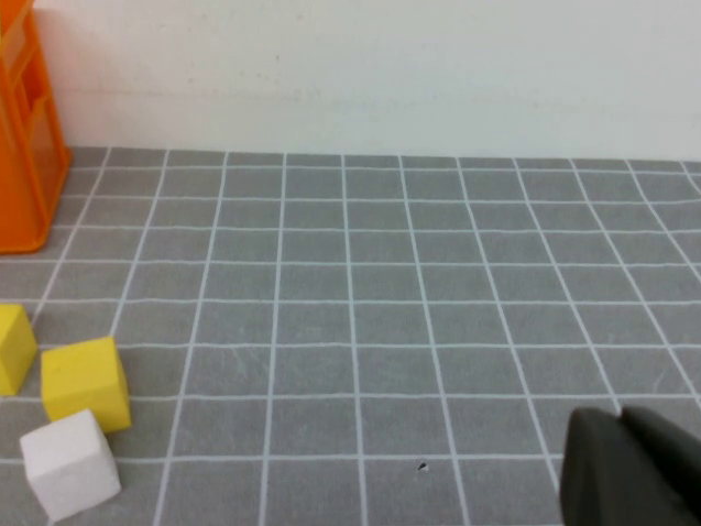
**Question:** Any idea how far the surface at (x=234, y=416) is from the surface at (x=566, y=14)?
a) 196 millimeters b) 386 millimeters c) 762 millimeters
**Answer:** b

**Question:** I'm wondering how far the surface at (x=331, y=253) is from the surface at (x=449, y=427).
a) 90 millimeters b) 296 millimeters c) 163 millimeters d) 538 millimeters
**Answer:** c

**Question:** For this image, determine the depth of the surface at (x=331, y=253).
a) 286 millimeters b) 479 millimeters
**Answer:** b

**Question:** Find the difference in distance from the camera, the surface at (x=255, y=232) versus the surface at (x=313, y=346).
a) 52 millimeters b) 86 millimeters
**Answer:** b

